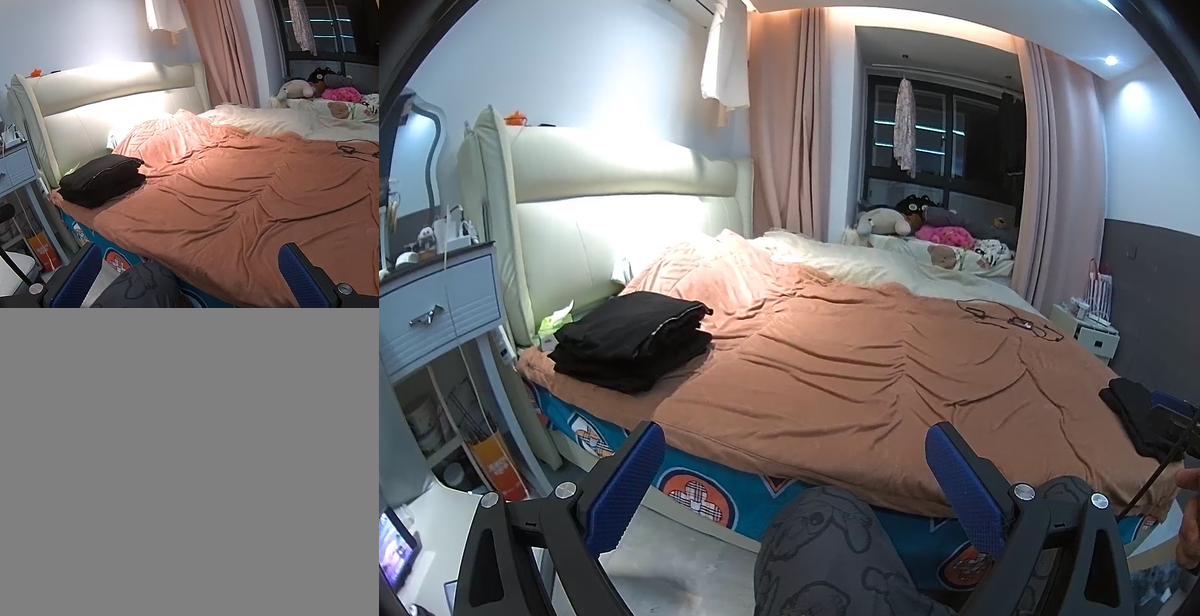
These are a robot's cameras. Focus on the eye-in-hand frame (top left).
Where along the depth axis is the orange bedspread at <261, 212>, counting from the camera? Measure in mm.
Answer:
450
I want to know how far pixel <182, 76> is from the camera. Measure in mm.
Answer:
1742
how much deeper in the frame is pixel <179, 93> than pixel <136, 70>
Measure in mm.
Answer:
332
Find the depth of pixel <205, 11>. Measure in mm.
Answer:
1485
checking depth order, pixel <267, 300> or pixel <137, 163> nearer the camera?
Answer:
pixel <267, 300>
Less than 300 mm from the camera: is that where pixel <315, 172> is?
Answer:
No
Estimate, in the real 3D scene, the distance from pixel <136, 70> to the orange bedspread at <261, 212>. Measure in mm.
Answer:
1288
